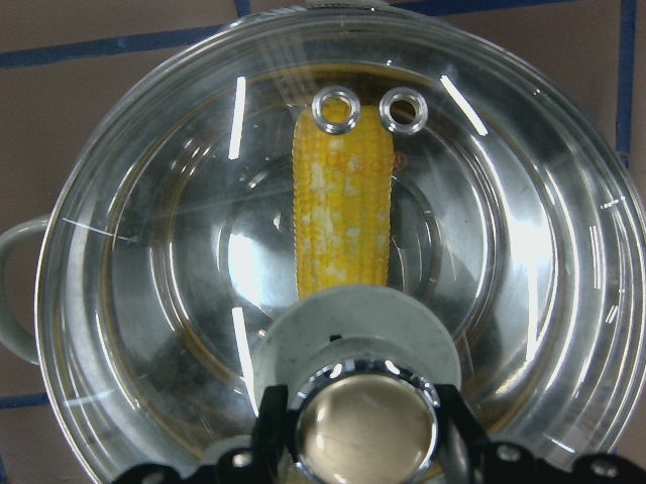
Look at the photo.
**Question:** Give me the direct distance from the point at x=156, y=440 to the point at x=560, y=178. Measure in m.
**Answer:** Approximately 0.207 m.

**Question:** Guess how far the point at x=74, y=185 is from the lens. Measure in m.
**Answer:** Approximately 0.175 m.

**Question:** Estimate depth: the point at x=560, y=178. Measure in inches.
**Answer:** Approximately 7.6 in.

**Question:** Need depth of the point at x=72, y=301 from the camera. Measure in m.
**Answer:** Approximately 0.187 m.

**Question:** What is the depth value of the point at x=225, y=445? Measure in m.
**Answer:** Approximately 0.231 m.

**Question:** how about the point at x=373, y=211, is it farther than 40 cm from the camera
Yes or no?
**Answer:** No.

